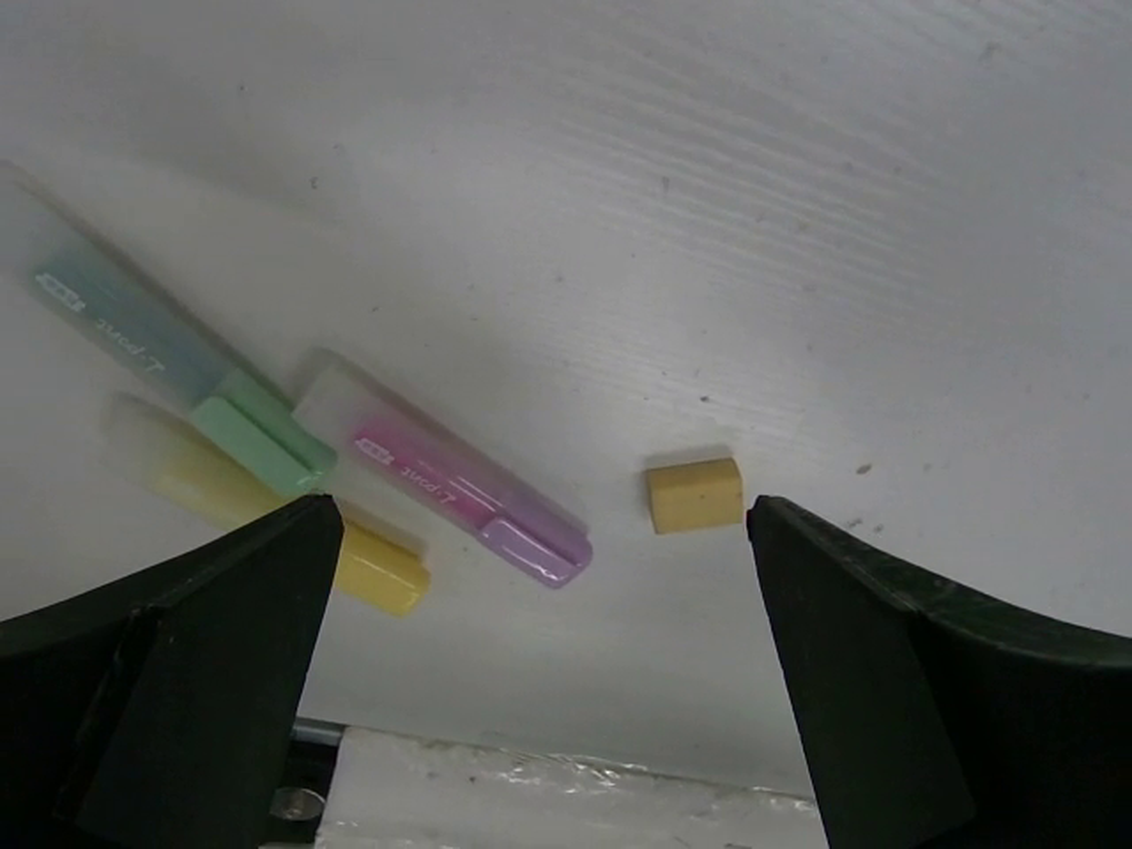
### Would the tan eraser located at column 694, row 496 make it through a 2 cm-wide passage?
Nope.

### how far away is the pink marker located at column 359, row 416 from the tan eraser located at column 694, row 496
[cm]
11.7

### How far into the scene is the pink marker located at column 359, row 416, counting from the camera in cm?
22.0

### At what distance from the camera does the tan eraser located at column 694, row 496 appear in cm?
24.5

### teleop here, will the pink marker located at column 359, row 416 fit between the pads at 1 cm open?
Nope.

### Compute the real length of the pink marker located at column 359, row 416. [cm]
11.3

